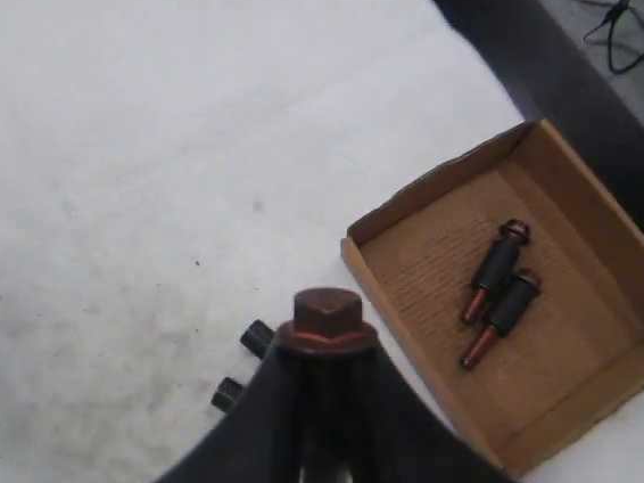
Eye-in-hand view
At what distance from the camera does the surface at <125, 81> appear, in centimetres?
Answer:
39.0cm
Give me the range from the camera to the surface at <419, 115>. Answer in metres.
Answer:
0.392m
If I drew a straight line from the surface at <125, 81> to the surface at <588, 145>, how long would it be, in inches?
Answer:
12.9in
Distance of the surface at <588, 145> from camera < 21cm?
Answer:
no
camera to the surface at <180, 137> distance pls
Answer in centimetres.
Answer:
38.1cm
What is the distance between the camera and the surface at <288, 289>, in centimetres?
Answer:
35.9cm
